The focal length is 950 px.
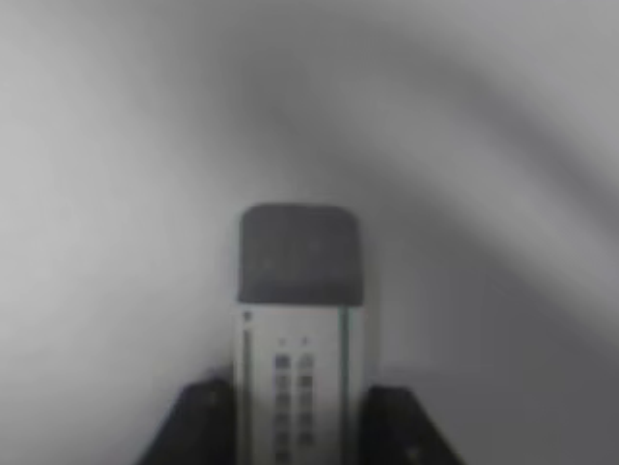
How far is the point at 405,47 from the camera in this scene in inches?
4.91

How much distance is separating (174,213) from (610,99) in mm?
60

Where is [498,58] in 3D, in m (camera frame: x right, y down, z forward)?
(0.025, -0.023, 0.126)

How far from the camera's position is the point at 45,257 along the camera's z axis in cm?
12.1

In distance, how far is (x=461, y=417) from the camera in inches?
5.10

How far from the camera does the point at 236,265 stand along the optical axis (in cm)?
12.3

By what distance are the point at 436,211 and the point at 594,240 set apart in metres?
0.022

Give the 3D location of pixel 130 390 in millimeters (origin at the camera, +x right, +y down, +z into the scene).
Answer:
(-23, 21, 124)

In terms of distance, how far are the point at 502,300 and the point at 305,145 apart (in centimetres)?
3.4

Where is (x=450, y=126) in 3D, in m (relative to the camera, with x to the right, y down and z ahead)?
(0.019, -0.014, 0.126)

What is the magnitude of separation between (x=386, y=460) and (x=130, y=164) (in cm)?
5.0

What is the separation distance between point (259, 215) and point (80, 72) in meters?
0.029

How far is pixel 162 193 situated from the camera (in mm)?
122

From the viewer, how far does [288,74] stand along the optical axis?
0.123m

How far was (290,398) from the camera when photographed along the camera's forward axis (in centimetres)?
11.3

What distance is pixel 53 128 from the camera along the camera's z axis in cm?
12.0

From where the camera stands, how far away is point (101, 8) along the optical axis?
0.392 feet

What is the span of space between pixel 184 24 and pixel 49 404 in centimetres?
5.2
